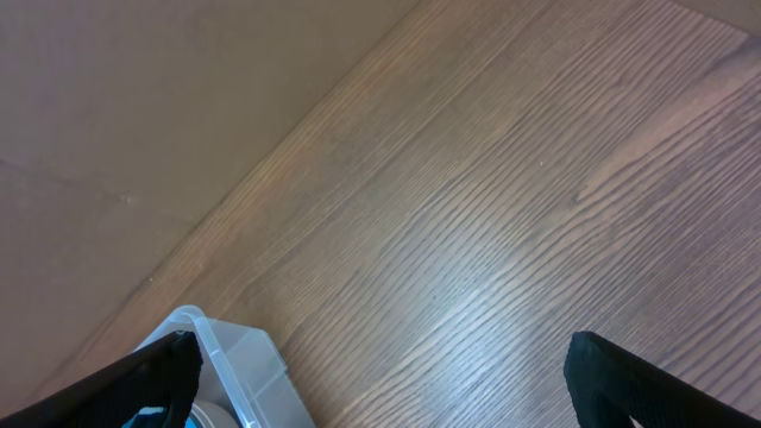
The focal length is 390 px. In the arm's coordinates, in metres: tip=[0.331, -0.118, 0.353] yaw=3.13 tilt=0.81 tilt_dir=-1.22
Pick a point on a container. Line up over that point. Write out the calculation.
Container: at (244, 384)
Going straight down, the gripper lands at: (494, 341)
Gap right in the picture ≈ -0.236 m
Gap up in the picture ≈ -0.043 m
Picture right, in the arm's axes = (cos(yaw), sin(yaw)) = (cos(3.13), sin(3.13)) = (-1.000, 0.012)
Picture up, in the arm's axes = (-sin(yaw), cos(yaw)) = (-0.012, -1.000)
Move = gap right × picture right + gap up × picture up = -0.236 × (-1.000, 0.012) + (-0.043) × (-0.012, -1.000) = (0.237, 0.040) m
Target = tip + move = (0.331, -0.118) + (0.237, 0.040) = (0.568, -0.078) m
Distance to move = √(0.237² + 0.040²) = 0.240 m
Lined up before the move (within 0.02 m)? 0.240 ≥ 0.02, so no
